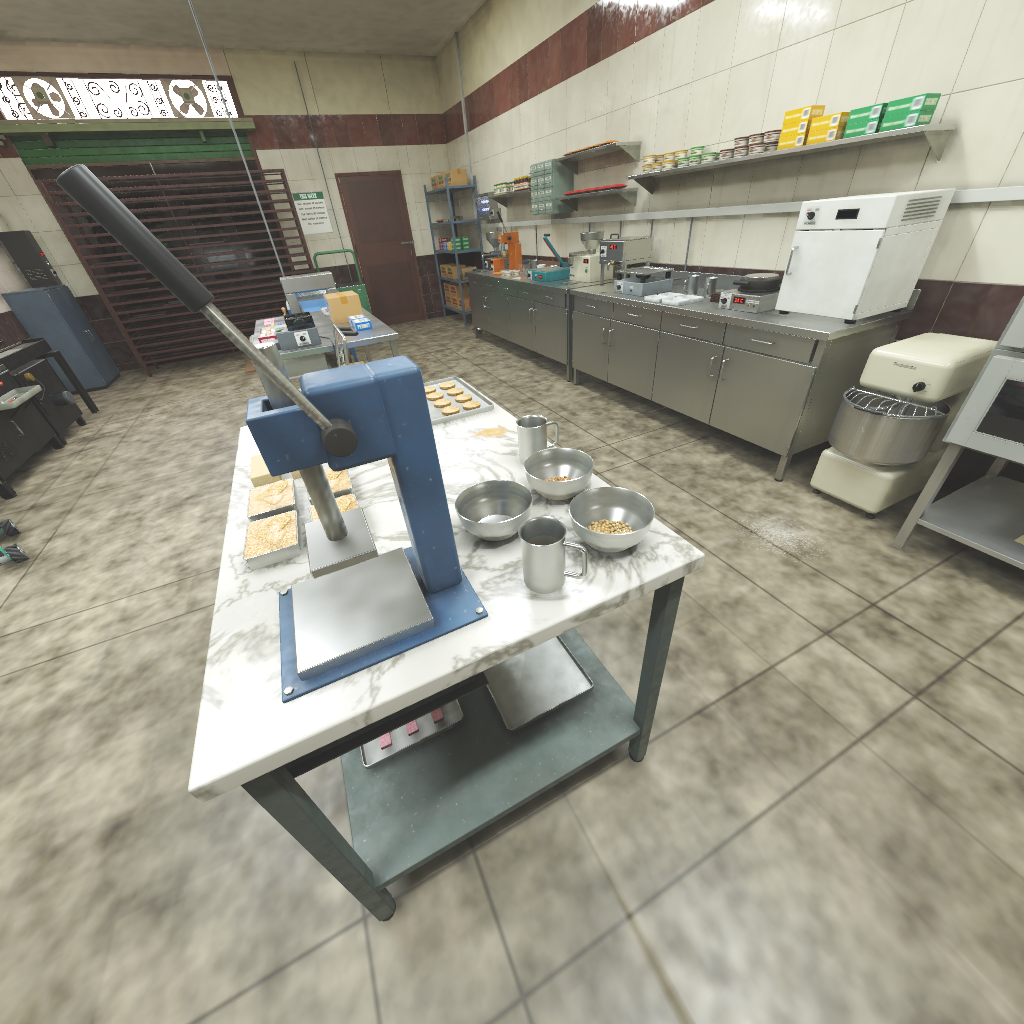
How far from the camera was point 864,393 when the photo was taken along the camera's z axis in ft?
6.629

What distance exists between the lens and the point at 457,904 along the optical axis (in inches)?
42.53

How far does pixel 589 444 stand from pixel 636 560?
2401mm

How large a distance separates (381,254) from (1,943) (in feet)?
26.162

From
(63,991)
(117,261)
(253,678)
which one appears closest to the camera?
(253,678)

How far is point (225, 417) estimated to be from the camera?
4.239m

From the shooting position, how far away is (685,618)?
176.2cm

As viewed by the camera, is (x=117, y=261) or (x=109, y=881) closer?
(x=109, y=881)

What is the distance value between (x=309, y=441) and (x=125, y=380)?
749.4 centimetres

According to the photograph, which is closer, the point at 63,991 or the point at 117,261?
the point at 63,991

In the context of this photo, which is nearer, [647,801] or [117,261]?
[647,801]

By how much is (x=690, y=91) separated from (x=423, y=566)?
13.198 ft

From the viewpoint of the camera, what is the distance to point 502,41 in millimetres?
4608

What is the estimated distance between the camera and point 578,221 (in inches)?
171.77

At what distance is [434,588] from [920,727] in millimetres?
1651

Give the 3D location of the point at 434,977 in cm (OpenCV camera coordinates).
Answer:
(-18.1, 108.7, 97.9)

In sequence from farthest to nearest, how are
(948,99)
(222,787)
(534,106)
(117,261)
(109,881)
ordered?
(117,261) → (534,106) → (948,99) → (109,881) → (222,787)

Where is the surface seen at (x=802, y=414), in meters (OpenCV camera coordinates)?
(1.582, -0.531, 2.283)

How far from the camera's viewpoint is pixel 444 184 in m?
6.241

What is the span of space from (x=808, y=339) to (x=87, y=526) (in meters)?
4.421

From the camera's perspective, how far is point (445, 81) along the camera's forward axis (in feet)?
19.725

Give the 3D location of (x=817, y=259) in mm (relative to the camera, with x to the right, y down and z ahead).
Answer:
(1544, -1276, 2118)

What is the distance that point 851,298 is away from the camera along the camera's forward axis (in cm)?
204.1
